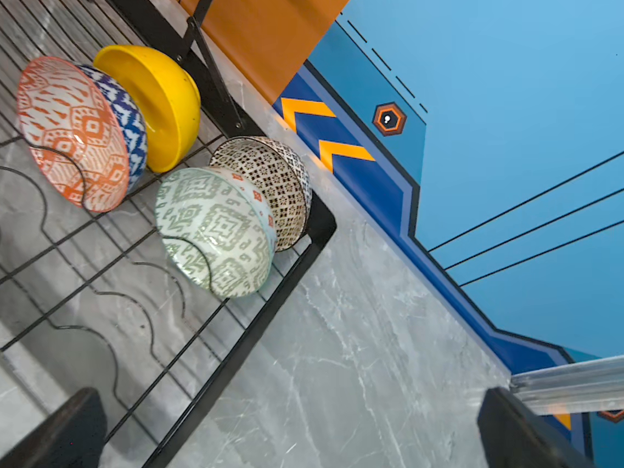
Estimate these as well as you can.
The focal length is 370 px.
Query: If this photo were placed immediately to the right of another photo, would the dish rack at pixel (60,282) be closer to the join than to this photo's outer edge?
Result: yes
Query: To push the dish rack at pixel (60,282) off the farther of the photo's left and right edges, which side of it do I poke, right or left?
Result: left
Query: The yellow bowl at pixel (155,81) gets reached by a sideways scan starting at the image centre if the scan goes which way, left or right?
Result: left
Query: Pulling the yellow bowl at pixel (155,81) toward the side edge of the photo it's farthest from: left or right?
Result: right
